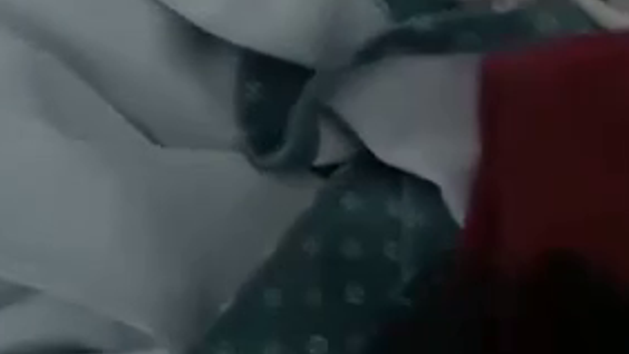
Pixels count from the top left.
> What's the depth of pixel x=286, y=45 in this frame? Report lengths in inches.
approx. 4.2 in
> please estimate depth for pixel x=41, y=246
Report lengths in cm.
approx. 10.1 cm
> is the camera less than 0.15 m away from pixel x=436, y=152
yes
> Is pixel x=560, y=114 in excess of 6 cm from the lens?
yes
